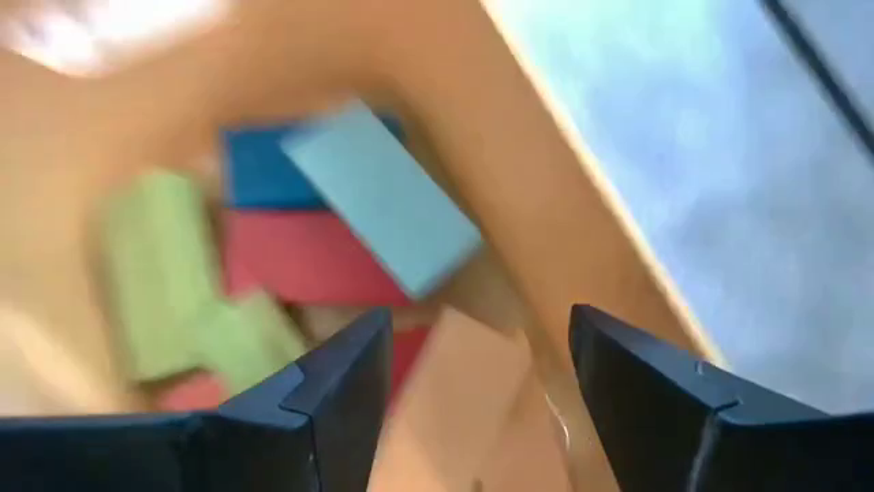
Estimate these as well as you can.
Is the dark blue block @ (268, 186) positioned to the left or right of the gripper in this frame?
left
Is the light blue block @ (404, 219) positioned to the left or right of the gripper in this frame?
left
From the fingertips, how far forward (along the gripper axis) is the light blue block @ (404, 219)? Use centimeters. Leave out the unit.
2.4
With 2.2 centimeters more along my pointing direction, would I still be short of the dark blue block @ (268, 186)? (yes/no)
Yes.
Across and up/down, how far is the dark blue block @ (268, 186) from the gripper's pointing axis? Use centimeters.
6.4 to the left, 2.6 up
